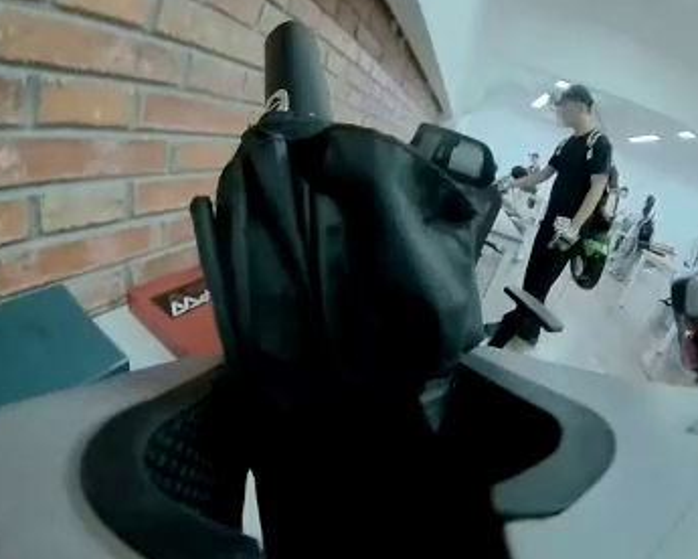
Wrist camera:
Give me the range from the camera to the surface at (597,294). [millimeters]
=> 3384 millimeters
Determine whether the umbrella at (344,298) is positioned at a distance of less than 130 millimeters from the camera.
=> yep
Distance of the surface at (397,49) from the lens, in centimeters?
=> 92.4 centimeters
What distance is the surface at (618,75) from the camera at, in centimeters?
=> 179.9 centimeters
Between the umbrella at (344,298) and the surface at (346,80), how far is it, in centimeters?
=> 81.9 centimeters
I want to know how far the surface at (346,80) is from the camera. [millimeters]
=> 703 millimeters
